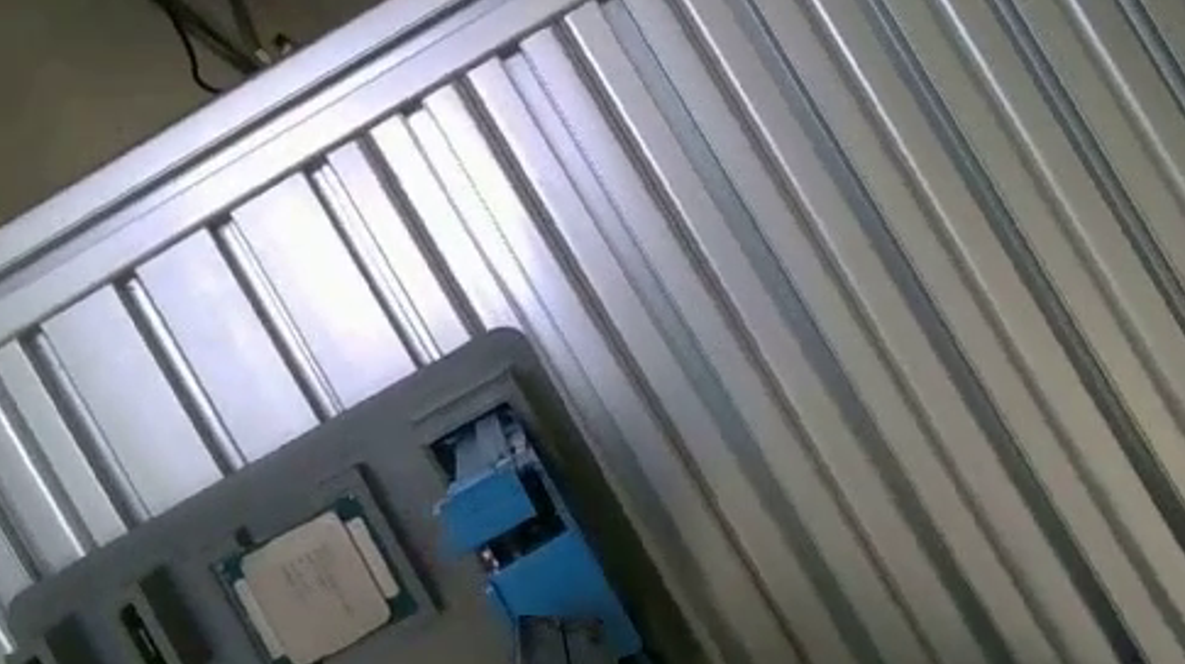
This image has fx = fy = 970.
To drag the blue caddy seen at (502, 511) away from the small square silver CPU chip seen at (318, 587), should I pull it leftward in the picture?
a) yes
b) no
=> b) no
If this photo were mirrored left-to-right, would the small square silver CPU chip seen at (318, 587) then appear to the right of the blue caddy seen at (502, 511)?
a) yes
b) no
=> a) yes
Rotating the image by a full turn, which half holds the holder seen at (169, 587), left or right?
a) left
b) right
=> a) left
